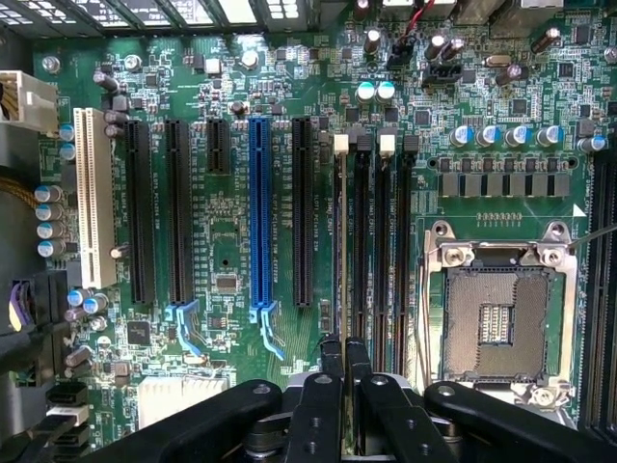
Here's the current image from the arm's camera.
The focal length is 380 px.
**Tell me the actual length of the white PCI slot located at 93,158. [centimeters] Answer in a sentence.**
The length of the white PCI slot located at 93,158 is about 8.4 centimetres.

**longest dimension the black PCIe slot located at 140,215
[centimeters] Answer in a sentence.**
Taking its longest dimension, the black PCIe slot located at 140,215 measures about 8.8 centimetres.

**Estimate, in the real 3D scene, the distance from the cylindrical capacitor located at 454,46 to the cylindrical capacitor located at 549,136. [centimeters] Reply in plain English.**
Straight-line distance, the cylindrical capacitor located at 454,46 to the cylindrical capacitor located at 549,136: 6.0 centimetres.

